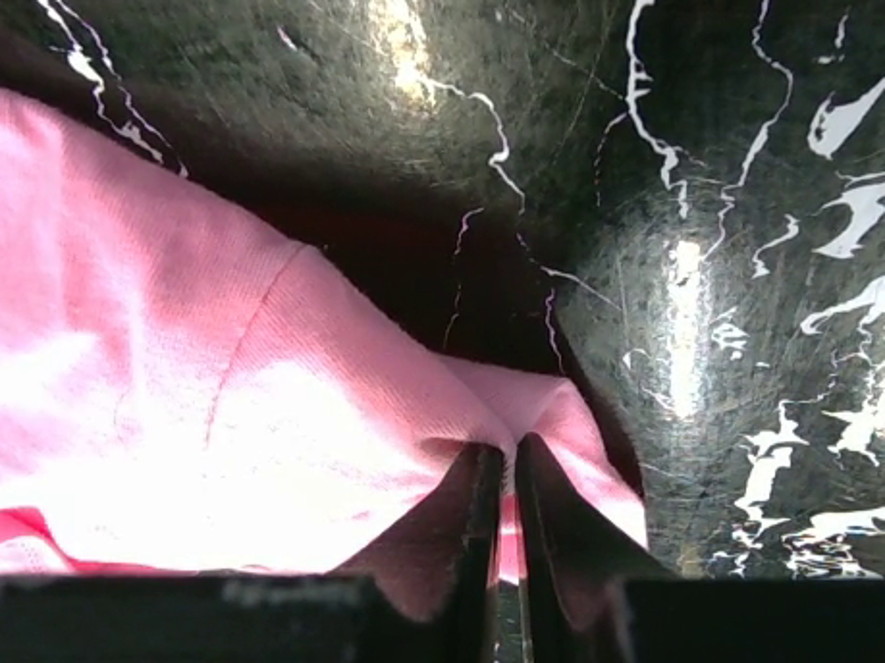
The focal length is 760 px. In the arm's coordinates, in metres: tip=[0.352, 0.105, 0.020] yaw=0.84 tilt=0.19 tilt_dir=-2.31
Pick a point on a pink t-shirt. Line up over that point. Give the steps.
Pink t-shirt: pixel (141, 382)
Going straight down, the gripper lands at: (518, 392)
Offset right in the picture ≈ -0.064 m
Offset up in the picture ≈ 0.020 m
Picture right, in the arm's axes = (cos(yaw), sin(yaw)) = (cos(0.84), sin(0.84)) = (0.667, 0.745)
Picture up, in the arm's axes = (-sin(yaw), cos(yaw)) = (-0.745, 0.667)
Move = offset right * picture right + offset up * picture up = -0.064 * (0.667, 0.745) + 0.020 * (-0.745, 0.667) = (-0.058, -0.034) m
Goal = tip + move = (0.352, 0.105) + (-0.058, -0.034) = (0.294, 0.071) m
Distance to move = sqrt((-0.058)^2 + (-0.034)^2) = 0.067 m
Lined up already (within 0.02 m)? 0.067 >= 0.02, so no
